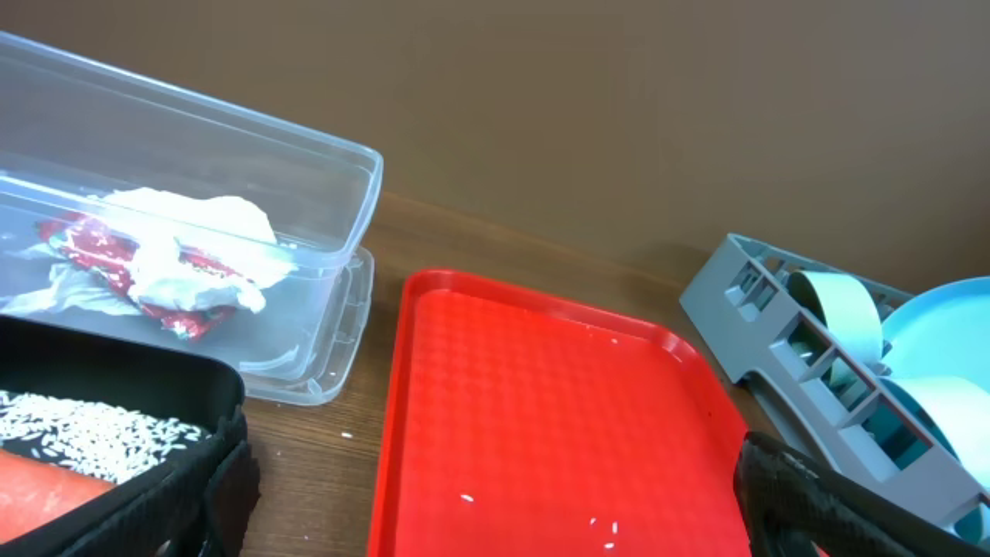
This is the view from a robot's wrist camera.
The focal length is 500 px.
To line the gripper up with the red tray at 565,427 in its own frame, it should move 0.050 metres to the right and 0.181 metres down.
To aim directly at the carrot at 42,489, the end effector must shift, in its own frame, down.
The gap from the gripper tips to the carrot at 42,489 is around 0.201 metres.
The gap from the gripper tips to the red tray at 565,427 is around 0.279 metres.
